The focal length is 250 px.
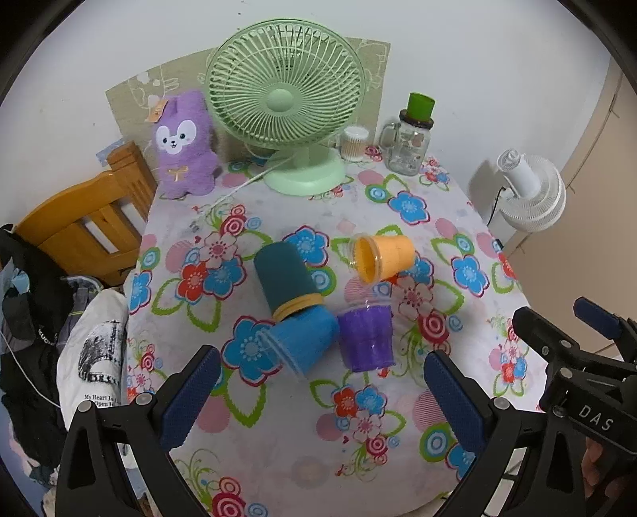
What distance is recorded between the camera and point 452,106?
0.468 meters

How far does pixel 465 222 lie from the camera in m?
0.432

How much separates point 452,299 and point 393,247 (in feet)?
0.454

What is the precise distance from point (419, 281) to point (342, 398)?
0.211 m

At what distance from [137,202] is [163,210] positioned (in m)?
0.124

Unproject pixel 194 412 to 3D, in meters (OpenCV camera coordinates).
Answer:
(-0.052, 0.055, 0.079)

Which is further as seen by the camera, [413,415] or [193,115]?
[193,115]

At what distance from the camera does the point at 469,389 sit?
73 mm

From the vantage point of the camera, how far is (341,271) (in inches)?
14.43

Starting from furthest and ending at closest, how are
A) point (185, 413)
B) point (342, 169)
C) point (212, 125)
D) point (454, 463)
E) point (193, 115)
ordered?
1. point (342, 169)
2. point (212, 125)
3. point (193, 115)
4. point (454, 463)
5. point (185, 413)

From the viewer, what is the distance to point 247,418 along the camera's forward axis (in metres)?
0.261

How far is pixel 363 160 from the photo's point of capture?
51.4cm

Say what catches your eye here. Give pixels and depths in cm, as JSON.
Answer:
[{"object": "blue cup", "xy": [298, 338], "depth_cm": 25.4}, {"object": "orange cup", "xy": [382, 257], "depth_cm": 30.3}, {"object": "dark teal cup", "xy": [283, 276], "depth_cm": 30.0}, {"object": "purple cup", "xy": [366, 338], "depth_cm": 26.1}]

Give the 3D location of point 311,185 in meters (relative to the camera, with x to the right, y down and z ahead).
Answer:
(-0.017, -0.173, 0.443)

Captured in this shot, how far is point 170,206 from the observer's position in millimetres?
433

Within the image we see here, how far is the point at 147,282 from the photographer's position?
0.347 m

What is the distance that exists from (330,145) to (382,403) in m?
0.544

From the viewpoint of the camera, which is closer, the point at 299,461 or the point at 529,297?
the point at 299,461
